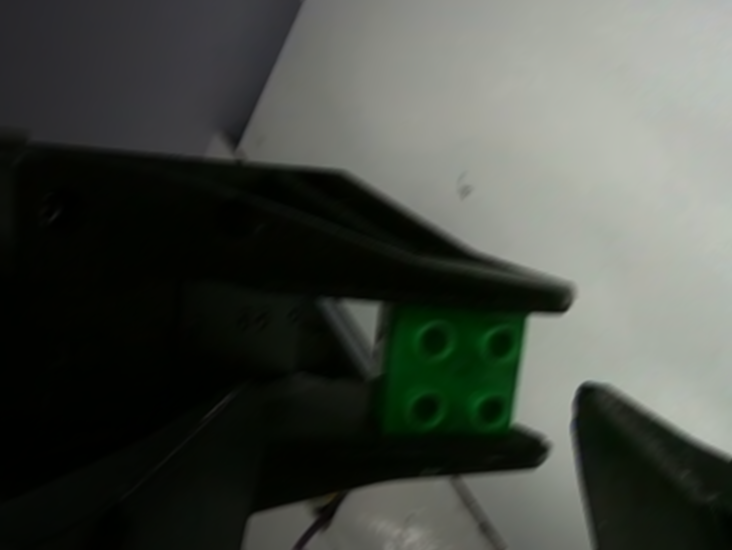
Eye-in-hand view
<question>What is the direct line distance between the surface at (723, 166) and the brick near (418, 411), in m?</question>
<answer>Approx. 0.253 m</answer>
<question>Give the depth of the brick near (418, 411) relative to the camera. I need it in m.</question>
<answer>Approx. 0.168 m</answer>
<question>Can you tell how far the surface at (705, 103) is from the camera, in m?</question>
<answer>Approx. 0.355 m</answer>
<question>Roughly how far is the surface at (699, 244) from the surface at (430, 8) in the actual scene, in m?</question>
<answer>Approx. 0.276 m</answer>
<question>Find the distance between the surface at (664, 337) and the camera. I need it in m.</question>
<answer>Approx. 0.358 m</answer>
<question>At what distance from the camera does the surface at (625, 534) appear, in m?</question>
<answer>Approx. 0.108 m</answer>
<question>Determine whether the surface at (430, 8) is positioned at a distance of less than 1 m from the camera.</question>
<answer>Yes</answer>
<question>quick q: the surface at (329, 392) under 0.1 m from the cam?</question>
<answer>No</answer>
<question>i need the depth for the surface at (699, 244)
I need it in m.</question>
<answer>Approx. 0.349 m</answer>
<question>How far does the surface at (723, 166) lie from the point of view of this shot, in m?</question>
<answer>Approx. 0.344 m</answer>
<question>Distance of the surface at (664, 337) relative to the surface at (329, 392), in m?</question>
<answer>Approx. 0.229 m</answer>
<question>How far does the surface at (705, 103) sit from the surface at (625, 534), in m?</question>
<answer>Approx. 0.306 m</answer>
